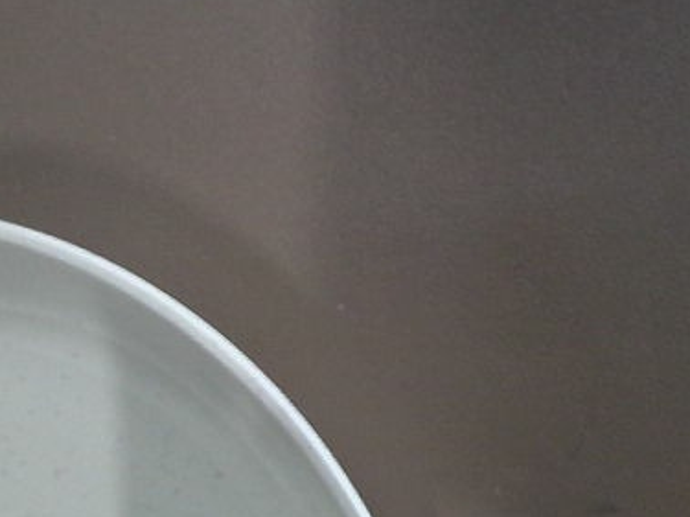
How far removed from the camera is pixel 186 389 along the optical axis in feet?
0.537

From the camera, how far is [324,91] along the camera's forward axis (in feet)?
0.538

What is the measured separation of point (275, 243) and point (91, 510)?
0.214 ft

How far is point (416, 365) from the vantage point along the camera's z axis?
0.534 ft

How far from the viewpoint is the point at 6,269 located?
6.28 inches

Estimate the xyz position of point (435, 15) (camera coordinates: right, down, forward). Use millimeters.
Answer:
(17, -46, 159)

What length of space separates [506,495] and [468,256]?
4.6 cm

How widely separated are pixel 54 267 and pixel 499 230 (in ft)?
0.267

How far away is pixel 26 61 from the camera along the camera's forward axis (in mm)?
176

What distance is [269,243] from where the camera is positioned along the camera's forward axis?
168 millimetres

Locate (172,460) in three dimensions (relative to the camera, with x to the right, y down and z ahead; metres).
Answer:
(-0.034, 0.040, 0.168)

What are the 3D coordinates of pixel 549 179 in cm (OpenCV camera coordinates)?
(3.8, -1.5, 15.6)

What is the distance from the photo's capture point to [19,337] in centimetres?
17.1

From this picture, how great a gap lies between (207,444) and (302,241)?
0.043 m

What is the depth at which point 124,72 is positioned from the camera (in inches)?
6.78

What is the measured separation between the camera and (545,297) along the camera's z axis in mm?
157

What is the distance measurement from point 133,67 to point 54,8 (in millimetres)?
21
